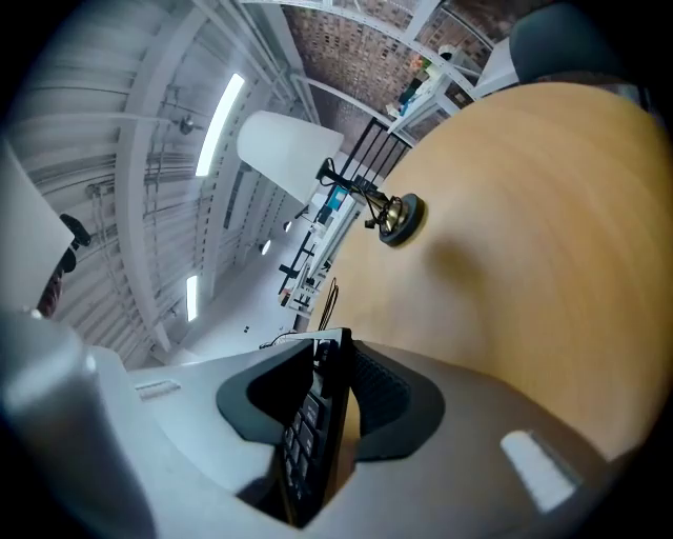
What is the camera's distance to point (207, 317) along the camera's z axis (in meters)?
3.379

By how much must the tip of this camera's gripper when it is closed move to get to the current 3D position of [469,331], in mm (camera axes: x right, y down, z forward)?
(159, 22, 32)

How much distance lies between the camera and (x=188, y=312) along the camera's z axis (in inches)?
116.28

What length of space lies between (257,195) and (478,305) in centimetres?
522.7

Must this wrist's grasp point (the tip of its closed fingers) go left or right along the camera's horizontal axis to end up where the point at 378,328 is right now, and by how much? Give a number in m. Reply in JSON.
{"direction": "right", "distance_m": 0.087}

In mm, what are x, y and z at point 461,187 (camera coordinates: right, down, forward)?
(275, -166, 270)

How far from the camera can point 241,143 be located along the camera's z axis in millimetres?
235

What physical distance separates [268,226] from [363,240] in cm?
496.4

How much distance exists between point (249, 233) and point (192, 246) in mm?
2040

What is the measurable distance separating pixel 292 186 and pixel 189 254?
4393mm

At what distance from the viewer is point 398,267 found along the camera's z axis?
0.329m

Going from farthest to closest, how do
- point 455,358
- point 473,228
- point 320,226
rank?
point 320,226
point 473,228
point 455,358

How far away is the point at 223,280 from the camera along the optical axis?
4426mm

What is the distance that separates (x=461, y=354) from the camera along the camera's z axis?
0.432ft

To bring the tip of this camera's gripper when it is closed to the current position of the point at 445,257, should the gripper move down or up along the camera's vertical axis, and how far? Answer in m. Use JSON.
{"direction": "up", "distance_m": 0.064}

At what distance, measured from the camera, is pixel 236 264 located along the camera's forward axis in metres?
5.110

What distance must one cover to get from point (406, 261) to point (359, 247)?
0.319m

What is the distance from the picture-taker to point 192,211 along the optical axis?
95.14 inches

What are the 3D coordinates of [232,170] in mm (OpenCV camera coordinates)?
(-1905, -1779, 2437)

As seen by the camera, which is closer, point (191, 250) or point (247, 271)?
point (191, 250)

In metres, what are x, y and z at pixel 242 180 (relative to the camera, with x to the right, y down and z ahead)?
(-1.973, -1.806, 2.914)

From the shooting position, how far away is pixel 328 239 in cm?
136.3

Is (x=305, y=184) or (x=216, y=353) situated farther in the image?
(x=216, y=353)

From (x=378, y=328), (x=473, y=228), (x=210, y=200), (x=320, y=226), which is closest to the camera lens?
(x=473, y=228)

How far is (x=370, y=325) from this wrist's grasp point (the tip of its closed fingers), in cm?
21.5

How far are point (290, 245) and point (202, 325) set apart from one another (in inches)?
135.44
